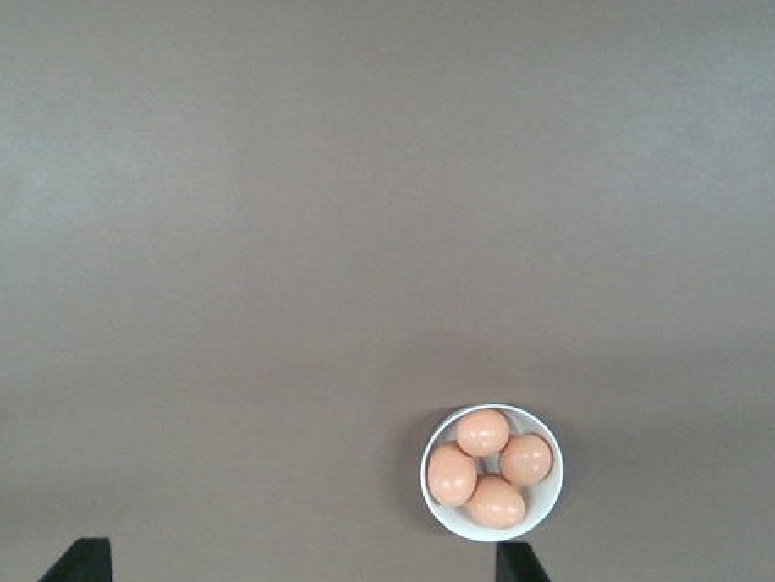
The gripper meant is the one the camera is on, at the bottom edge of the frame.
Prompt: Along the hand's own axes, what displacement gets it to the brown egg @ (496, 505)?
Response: 13.1cm to the right, 13.4cm down, 35.1cm forward

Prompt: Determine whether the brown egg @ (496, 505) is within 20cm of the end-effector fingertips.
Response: No

